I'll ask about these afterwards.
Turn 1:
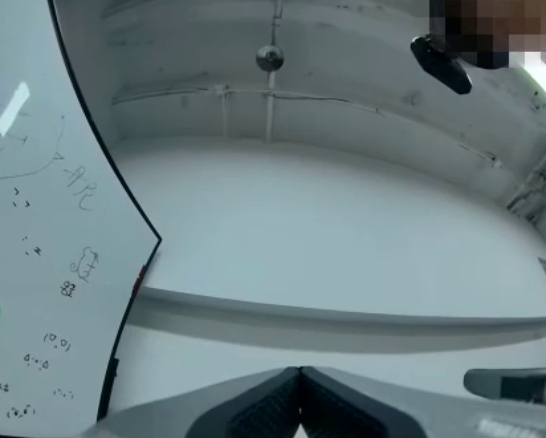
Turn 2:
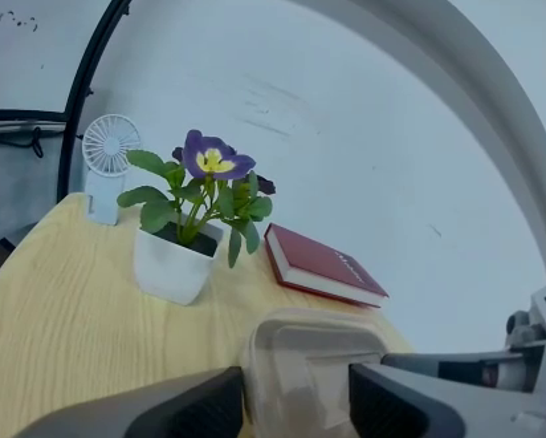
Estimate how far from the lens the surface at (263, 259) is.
Depth: 0.34 m.

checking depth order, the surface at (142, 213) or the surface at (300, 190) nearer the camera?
the surface at (142, 213)

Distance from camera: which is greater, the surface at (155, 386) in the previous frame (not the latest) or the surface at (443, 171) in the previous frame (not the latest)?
Probably the surface at (443, 171) in the previous frame (not the latest).

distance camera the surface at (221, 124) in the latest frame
It's about 0.52 m away.

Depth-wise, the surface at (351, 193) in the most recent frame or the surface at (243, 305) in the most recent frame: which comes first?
The surface at (243, 305) in the most recent frame, it seems.

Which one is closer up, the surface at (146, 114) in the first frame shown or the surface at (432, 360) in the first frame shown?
The surface at (432, 360) in the first frame shown sits closer.

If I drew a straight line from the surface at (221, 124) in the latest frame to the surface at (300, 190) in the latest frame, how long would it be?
About 0.27 m, straight-line.

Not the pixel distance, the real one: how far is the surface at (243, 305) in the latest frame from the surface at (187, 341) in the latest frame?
Best guess: 0.08 m.

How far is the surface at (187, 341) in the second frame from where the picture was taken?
The surface at (187, 341) in the second frame sits about 0.14 m away.

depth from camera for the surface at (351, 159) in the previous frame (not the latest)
About 1.76 m.

